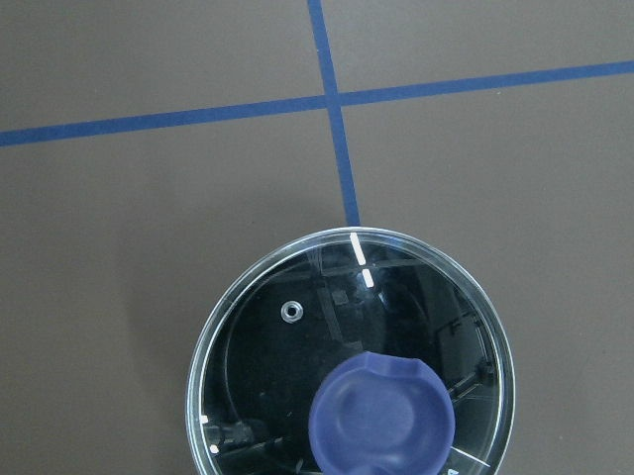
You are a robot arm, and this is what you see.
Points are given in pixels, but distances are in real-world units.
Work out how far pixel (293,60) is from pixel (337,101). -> Roughly 43 millimetres
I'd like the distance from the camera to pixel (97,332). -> Roughly 307 millimetres
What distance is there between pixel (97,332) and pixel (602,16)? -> Roughly 462 millimetres
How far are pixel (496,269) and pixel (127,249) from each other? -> Roughly 270 millimetres
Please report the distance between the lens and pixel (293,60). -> Roughly 338 millimetres
